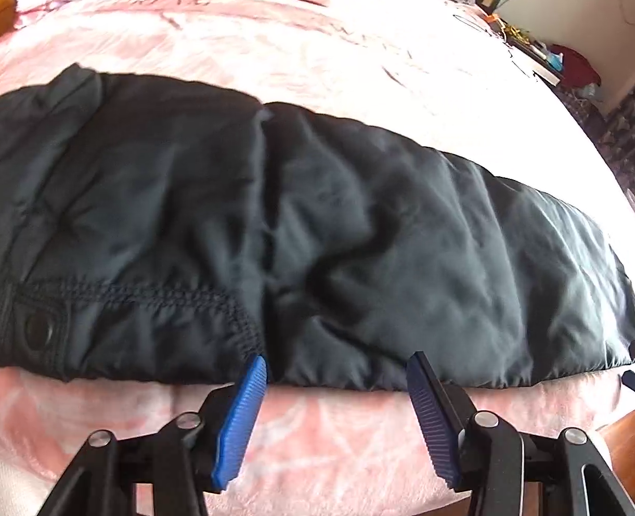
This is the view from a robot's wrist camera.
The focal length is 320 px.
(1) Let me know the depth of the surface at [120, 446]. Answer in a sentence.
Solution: The depth is 6.4 cm.
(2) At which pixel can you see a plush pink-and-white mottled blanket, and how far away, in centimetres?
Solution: [284, 41], 34.1 cm
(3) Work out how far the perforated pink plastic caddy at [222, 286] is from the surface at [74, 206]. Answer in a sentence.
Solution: There isn't a perforated pink plastic caddy in this view.
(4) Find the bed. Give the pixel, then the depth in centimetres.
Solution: [315, 482], 12.8 cm
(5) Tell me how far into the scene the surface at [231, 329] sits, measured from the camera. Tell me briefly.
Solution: Roughly 14.1 cm.
